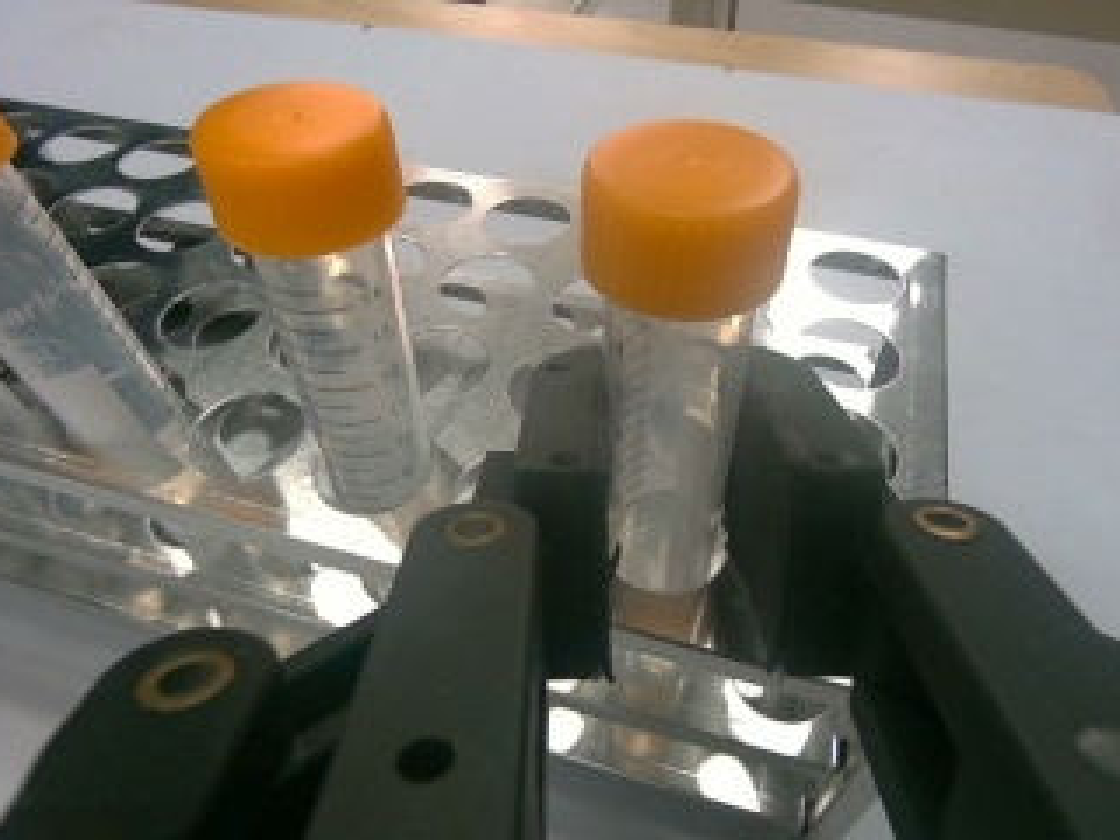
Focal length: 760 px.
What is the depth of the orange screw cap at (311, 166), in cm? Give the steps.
Real size ≈ 1.9 cm
Edge pixels: (209, 189), (393, 148)
Apparent size = √((393 - 209)² + (189 - 148)²) = 189 px
Depth = focal length · real size / apparent size = 760 · 1.9 / 189 = 7.6 cm
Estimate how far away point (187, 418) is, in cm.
12.7
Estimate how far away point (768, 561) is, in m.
0.082
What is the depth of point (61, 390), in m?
0.113
